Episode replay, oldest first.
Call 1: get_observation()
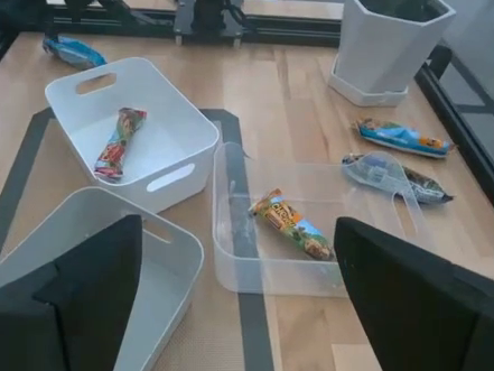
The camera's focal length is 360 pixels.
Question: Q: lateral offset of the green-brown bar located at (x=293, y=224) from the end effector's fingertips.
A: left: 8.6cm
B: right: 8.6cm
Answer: B

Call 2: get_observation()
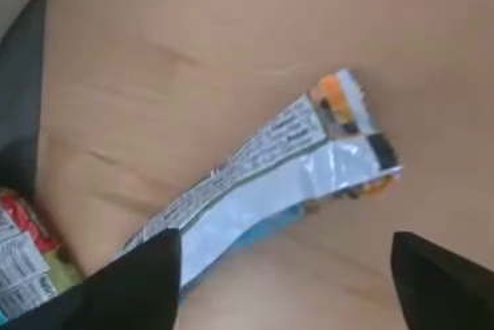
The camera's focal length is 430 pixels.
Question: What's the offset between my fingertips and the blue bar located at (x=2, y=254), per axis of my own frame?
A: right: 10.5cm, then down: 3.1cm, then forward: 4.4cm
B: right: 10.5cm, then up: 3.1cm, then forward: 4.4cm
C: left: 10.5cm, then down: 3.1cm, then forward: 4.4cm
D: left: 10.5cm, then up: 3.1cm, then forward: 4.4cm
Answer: C

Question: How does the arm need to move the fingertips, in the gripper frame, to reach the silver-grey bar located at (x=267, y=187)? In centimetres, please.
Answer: left: 0.6cm, then up: 0.6cm, then forward: 2.3cm

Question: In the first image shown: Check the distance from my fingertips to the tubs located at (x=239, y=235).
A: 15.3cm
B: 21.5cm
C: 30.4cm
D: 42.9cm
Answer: C

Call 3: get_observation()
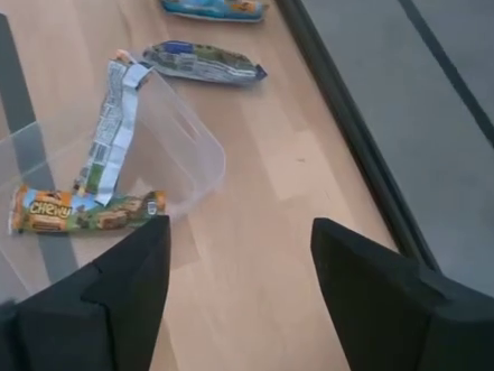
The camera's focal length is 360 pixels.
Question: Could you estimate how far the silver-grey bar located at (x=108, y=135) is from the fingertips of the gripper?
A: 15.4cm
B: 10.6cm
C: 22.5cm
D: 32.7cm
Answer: C

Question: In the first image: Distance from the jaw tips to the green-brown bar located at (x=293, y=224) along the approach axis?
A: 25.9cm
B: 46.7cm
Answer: A

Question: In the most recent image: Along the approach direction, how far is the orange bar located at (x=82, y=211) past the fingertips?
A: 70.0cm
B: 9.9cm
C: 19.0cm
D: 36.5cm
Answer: C

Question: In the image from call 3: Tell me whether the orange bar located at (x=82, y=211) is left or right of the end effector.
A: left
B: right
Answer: A

